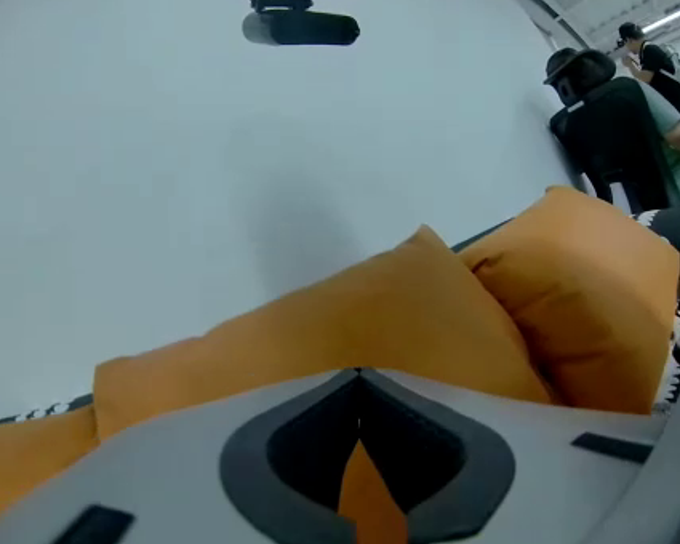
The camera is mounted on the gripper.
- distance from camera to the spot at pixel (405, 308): 23.3 cm
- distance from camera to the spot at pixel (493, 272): 28.7 cm
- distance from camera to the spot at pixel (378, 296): 24.1 cm
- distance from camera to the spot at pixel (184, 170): 39.1 cm
